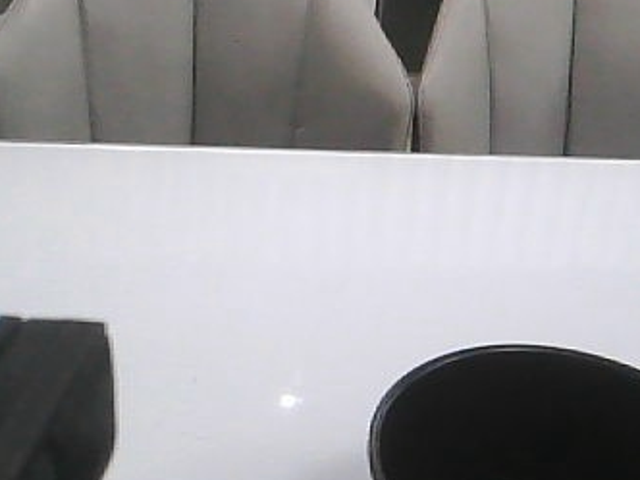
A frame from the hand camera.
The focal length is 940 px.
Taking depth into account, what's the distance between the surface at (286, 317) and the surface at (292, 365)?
5.8cm
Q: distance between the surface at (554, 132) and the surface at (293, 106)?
36.0cm
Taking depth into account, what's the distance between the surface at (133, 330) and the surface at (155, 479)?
14.5cm
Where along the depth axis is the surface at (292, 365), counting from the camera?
59.5cm
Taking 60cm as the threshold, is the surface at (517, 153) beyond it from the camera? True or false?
true
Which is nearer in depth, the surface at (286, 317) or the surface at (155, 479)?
the surface at (155, 479)
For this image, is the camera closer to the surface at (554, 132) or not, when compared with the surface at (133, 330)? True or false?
false
